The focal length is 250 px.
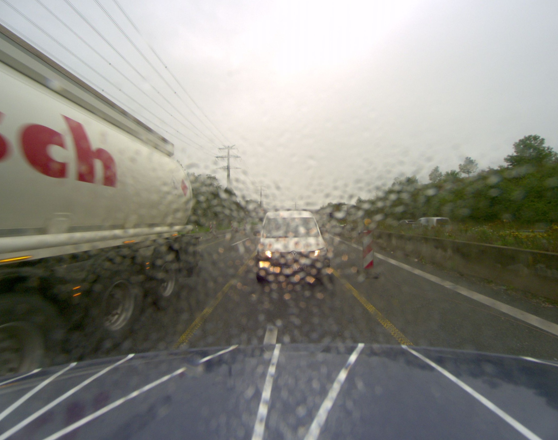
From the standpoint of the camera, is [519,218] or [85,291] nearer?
[85,291]

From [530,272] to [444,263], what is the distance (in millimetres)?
2528

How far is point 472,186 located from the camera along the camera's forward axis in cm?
5162

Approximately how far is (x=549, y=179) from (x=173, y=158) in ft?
212

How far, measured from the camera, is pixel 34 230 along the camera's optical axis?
221 cm

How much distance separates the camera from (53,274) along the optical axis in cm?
231

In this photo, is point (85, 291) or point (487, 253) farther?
point (487, 253)

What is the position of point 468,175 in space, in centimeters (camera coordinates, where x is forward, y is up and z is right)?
(6125, 1092, 4724)

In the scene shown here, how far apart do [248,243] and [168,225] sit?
12.2 m

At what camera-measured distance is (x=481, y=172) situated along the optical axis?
57824 millimetres

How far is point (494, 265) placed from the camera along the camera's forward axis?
5.41 metres

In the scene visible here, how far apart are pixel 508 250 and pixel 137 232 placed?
8.25 metres

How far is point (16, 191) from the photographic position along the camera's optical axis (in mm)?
2003

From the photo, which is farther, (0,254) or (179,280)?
(179,280)

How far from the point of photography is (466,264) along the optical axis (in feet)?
20.5

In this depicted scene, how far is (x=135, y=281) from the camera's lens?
353 cm

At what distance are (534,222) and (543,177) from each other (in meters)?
13.3

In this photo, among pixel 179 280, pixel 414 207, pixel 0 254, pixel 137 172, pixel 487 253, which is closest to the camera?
pixel 0 254

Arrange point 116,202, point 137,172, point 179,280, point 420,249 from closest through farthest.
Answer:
point 116,202
point 137,172
point 179,280
point 420,249

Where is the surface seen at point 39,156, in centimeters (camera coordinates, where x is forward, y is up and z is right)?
(226, 58, -221)

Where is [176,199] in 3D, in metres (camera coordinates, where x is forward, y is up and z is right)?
(5.03, 0.41, -2.11)

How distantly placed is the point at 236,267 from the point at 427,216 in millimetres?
61273

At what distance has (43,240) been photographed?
2.32 metres
